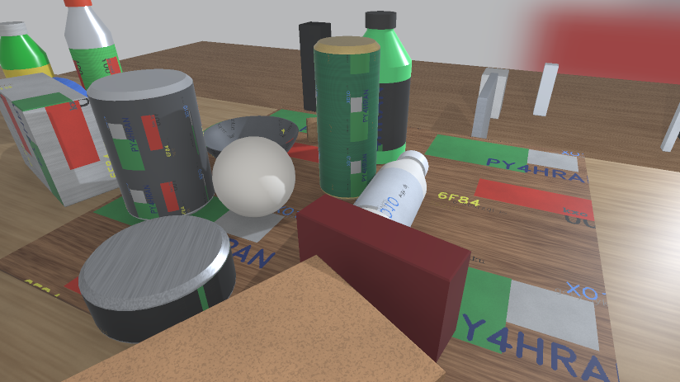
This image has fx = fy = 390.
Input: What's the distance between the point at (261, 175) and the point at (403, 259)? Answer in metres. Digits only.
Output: 0.143
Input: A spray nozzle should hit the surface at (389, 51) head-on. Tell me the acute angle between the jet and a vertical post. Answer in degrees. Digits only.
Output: 55
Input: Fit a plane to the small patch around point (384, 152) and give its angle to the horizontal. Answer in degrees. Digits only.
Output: 89
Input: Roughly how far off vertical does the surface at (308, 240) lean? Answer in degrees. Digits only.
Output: 0
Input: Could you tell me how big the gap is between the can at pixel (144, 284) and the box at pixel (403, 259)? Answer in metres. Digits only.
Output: 0.044
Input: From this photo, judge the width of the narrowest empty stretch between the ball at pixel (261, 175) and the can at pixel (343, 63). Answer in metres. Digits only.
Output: 0.027
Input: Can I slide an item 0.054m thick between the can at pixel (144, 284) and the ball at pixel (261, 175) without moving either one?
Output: nope
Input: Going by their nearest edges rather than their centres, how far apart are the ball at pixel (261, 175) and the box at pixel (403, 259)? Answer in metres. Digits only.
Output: 0.061
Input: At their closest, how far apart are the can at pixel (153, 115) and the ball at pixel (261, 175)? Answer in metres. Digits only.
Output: 0.013
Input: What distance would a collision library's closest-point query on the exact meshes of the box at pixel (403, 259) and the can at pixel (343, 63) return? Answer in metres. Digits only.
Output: 0.084
